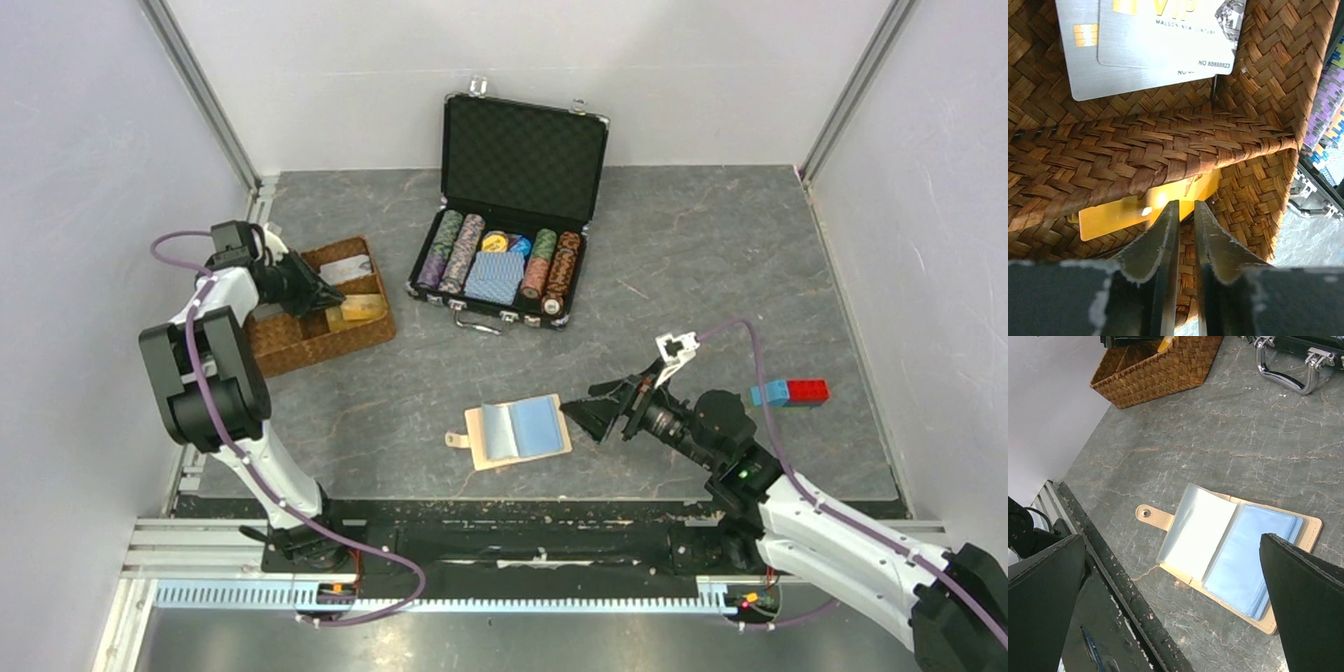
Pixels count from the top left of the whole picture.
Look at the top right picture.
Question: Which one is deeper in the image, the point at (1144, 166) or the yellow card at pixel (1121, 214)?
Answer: The yellow card at pixel (1121, 214) lies farther out.

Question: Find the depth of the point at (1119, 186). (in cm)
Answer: That's 10.7 cm.

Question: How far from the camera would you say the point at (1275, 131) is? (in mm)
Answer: About 175 mm from the camera.

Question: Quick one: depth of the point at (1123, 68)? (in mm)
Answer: It's roughly 144 mm from the lens.

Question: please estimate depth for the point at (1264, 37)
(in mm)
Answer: About 172 mm.

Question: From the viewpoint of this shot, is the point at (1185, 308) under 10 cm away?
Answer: no

